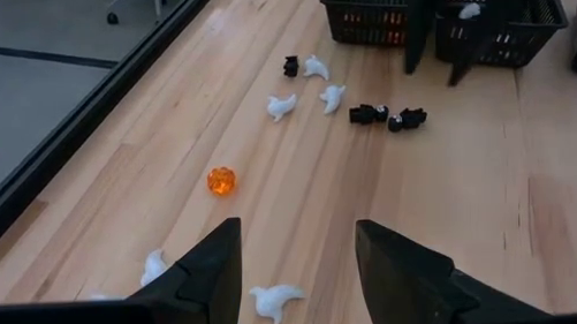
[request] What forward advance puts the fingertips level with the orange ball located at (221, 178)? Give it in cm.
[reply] 18.4 cm
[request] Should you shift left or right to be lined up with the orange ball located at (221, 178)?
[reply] left
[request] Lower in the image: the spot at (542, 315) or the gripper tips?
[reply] the spot at (542, 315)
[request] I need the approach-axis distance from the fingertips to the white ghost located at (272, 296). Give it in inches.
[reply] 4.0 in
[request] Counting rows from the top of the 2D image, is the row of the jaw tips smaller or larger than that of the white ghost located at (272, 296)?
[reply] smaller
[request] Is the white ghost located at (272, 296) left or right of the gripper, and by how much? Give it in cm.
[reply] 1.6 cm left
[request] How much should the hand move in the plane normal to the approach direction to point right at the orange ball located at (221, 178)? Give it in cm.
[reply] 5.9 cm left, then 5.0 cm down
